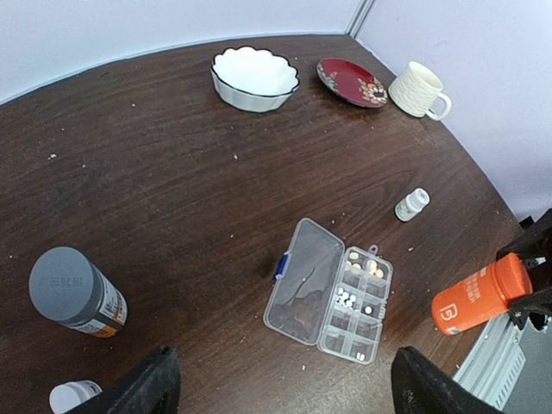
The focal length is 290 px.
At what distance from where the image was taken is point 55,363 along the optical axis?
197mm

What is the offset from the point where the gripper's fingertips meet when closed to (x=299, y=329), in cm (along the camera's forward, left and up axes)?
(18.1, -1.4, -6.0)

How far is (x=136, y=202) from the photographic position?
303mm

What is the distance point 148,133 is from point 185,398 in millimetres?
322

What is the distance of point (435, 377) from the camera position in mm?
68

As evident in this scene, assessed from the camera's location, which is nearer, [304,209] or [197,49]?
[304,209]

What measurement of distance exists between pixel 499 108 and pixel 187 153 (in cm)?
66.4

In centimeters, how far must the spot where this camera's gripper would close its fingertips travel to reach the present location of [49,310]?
15.8

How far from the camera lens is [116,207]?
0.29 metres

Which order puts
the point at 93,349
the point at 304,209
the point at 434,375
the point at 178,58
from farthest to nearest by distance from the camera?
the point at 178,58 → the point at 304,209 → the point at 93,349 → the point at 434,375

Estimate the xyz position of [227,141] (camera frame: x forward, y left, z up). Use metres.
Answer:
(0.381, 0.077, 0.100)

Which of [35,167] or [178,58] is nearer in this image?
[35,167]

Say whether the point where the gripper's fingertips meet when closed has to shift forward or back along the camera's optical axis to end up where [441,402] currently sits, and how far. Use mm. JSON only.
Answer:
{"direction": "back", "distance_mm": 34}

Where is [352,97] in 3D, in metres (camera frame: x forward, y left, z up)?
(0.507, -0.128, 0.221)

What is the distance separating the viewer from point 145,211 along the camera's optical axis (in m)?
0.30

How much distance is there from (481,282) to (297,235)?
0.665 feet

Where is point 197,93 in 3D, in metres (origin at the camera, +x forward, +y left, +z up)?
(0.413, 0.134, 0.190)

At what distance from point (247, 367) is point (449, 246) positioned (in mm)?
354

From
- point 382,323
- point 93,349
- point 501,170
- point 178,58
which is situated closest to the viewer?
point 93,349

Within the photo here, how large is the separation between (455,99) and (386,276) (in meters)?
0.54

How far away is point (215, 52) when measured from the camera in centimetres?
48.0

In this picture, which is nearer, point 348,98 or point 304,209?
point 304,209

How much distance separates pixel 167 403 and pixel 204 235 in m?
0.24

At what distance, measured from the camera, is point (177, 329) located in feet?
0.83

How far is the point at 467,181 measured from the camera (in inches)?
20.35

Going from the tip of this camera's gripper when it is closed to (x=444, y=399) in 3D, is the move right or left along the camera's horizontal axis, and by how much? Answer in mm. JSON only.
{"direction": "right", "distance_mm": 41}

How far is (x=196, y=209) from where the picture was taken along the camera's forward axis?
322 mm
